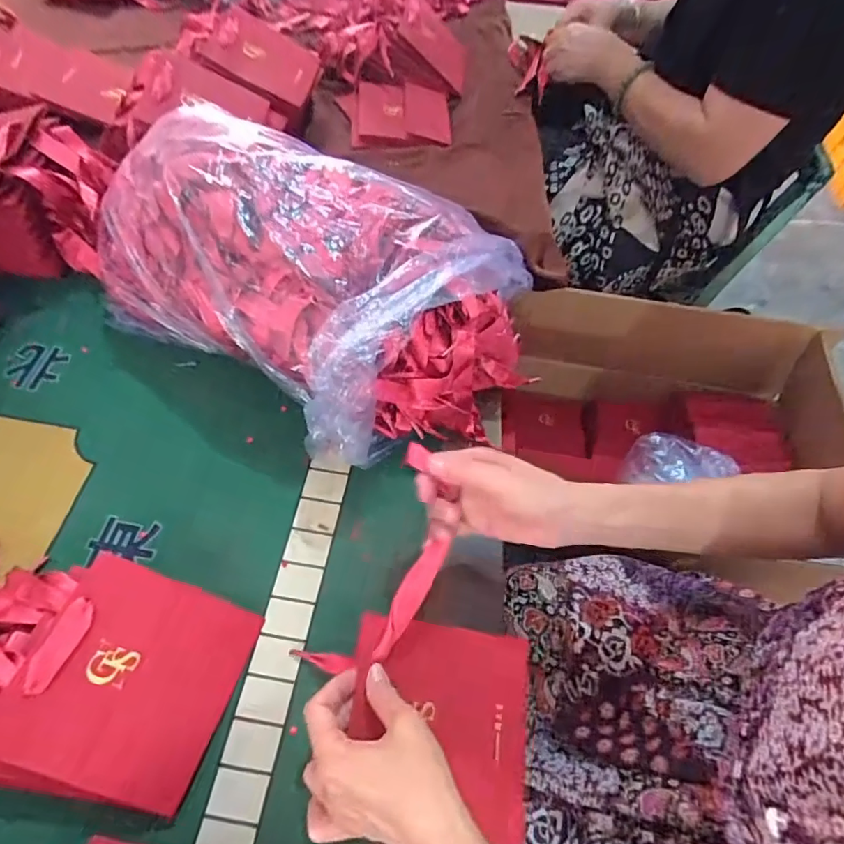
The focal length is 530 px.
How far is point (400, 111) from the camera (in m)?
0.781
